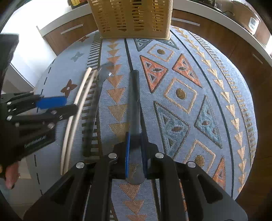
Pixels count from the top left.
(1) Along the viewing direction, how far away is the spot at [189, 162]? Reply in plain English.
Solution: Along the camera's viewing axis, the spot at [189, 162] is 6.6 centimetres out.
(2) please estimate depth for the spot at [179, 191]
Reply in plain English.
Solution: In this image, the depth of the spot at [179, 191] is roughly 4.2 centimetres.
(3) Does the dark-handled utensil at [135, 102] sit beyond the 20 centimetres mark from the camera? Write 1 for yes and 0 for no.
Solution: 0
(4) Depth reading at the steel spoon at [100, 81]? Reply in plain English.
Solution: The camera sees the steel spoon at [100, 81] at a depth of 16.7 centimetres.
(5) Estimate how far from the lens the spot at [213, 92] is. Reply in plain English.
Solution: The z-distance from the camera to the spot at [213, 92] is 14.3 centimetres.
